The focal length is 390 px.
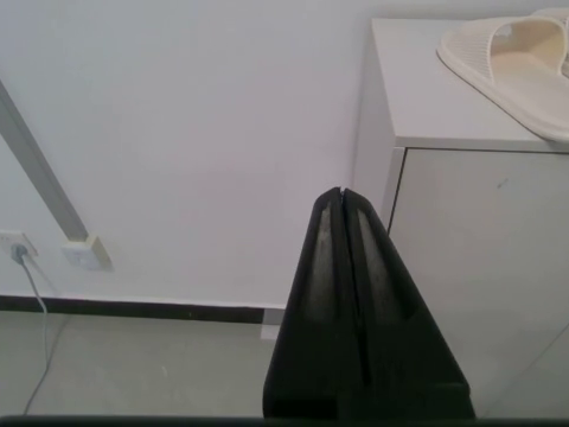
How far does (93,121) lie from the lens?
1.719 feet

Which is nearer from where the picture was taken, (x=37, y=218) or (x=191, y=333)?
(x=37, y=218)

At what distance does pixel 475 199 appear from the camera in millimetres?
260

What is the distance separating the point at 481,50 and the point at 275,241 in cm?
44.2

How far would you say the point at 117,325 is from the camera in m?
0.816

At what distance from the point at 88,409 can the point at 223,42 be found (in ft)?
2.231

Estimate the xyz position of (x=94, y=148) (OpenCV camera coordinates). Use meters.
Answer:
(-0.264, -0.090, 0.552)

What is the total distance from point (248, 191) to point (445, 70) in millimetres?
343

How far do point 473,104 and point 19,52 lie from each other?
0.506m

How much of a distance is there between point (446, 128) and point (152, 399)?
0.718m

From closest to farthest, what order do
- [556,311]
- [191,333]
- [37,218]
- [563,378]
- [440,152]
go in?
[440,152] → [556,311] → [563,378] → [37,218] → [191,333]

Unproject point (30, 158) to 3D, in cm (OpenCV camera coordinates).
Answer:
(-35.5, -7.7, 55.9)

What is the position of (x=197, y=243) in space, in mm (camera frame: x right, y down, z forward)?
(-147, 52, 663)

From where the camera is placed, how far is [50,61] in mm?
476

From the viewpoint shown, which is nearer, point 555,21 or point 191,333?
point 555,21

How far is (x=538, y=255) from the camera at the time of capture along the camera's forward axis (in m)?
0.296

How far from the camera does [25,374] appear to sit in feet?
2.493

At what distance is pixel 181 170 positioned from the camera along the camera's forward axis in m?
0.563

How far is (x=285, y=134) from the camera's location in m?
0.510

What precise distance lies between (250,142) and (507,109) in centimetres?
34.1

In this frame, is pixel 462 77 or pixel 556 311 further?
pixel 556 311

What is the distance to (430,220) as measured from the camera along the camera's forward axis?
0.275 m

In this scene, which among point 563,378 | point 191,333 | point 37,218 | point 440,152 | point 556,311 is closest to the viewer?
point 440,152
